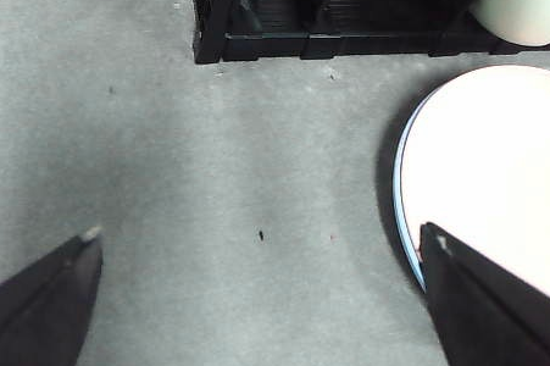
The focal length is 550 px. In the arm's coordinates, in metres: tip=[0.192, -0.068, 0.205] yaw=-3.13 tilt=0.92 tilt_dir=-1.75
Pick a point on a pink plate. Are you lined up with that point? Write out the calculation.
Pink plate: at (522, 160)
Where the gripper would land if it went straight down: (177, 354)
Error right in the picture ≈ 0.227 m
Error up in the picture ≈ 0.127 m
Picture right, in the arm's axes = (cos(yaw), sin(yaw)) = (cos(-3.13), sin(-3.13)) = (-1.000, -0.012)
Picture up, in the arm's axes = (-sin(yaw), cos(yaw)) = (0.012, -1.000)
Move = error right · picture right + error up · picture up = 0.227 · (-1.000, -0.012) + 0.127 · (0.012, -1.000) = (-0.225, -0.130) m
New position = tip + move = (0.192, -0.068) + (-0.225, -0.130) = (-0.033, -0.198) m
Distance to move = √((-0.225)² + (-0.130)²) = 0.260 m
Lined up (within 0.02 m)? 0.260 ≥ 0.02, so no
